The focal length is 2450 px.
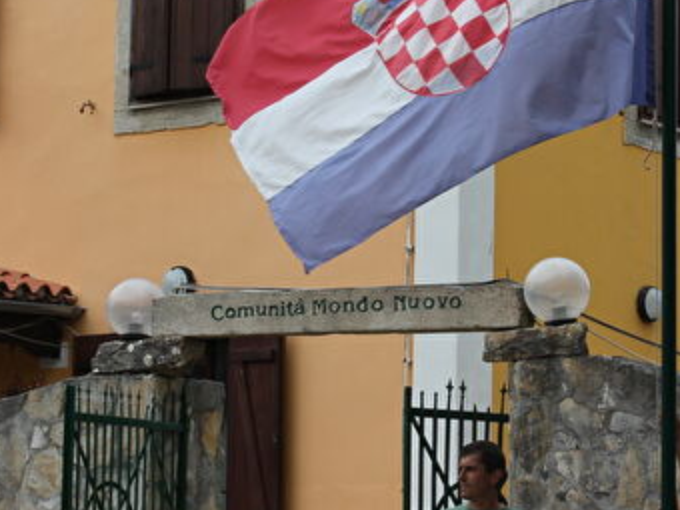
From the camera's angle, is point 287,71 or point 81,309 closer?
point 287,71

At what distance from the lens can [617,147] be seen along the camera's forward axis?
16153 mm

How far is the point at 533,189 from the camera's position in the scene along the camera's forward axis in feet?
50.7

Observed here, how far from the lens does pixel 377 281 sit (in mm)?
15433

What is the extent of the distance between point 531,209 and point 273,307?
4.09 metres

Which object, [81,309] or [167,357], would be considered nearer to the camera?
[167,357]

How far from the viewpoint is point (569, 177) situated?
15.7 metres

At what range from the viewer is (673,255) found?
882 cm

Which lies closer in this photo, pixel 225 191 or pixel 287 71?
pixel 287 71

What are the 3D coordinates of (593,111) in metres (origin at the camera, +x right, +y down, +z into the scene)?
(0.97, -0.55, 9.41)

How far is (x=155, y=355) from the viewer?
12345 mm

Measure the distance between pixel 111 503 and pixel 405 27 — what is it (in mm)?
3262

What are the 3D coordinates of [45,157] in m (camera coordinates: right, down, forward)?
(-2.07, -0.69, 17.32)

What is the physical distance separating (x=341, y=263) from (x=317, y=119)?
5.32 metres

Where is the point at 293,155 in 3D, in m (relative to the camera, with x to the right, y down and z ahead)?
(-0.20, -0.42, 10.33)

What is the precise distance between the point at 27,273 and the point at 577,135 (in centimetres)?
412

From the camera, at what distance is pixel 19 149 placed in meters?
17.5

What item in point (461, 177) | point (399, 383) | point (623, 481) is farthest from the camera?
point (399, 383)

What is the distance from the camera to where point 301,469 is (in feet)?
51.3

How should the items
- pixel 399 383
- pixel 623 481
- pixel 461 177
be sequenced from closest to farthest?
pixel 461 177
pixel 623 481
pixel 399 383

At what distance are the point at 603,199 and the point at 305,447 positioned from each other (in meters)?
2.54

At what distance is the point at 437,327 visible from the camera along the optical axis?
37.1 ft

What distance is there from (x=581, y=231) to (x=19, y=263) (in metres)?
4.11
